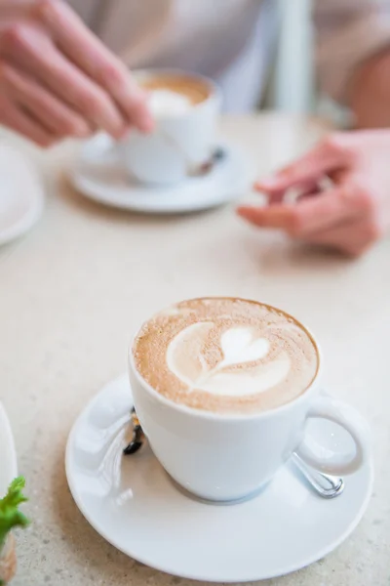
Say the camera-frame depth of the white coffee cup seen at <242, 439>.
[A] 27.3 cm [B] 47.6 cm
B
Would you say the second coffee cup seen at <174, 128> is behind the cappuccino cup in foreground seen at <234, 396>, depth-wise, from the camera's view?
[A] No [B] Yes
B
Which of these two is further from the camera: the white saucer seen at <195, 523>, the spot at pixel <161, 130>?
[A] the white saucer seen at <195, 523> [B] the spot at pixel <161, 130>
B
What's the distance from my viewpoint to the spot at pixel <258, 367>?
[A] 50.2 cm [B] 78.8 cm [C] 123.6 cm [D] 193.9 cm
A
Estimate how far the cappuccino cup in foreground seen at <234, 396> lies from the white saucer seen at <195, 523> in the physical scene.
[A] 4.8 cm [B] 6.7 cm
B
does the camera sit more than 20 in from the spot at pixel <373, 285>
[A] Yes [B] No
A
